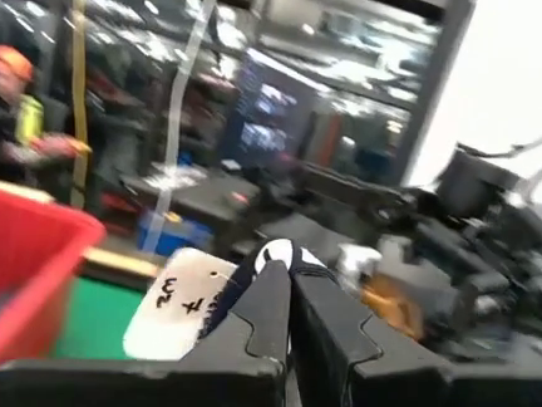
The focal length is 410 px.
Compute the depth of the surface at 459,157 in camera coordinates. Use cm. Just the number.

48.5

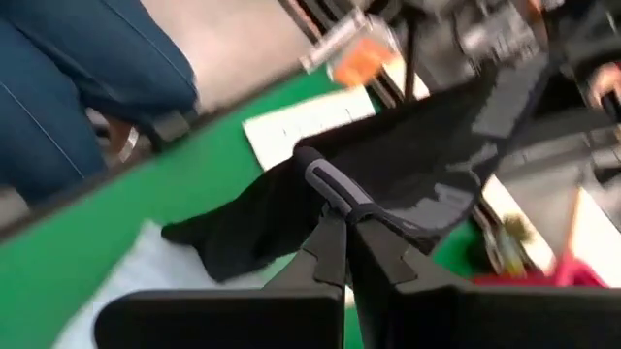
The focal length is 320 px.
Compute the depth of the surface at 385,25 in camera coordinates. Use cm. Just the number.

56.7

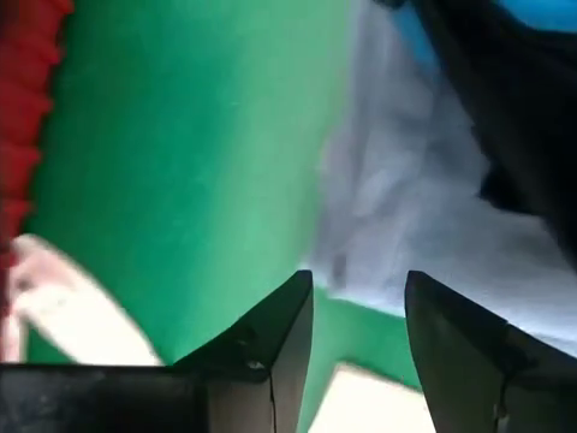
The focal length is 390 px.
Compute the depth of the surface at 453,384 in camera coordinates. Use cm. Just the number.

7.0

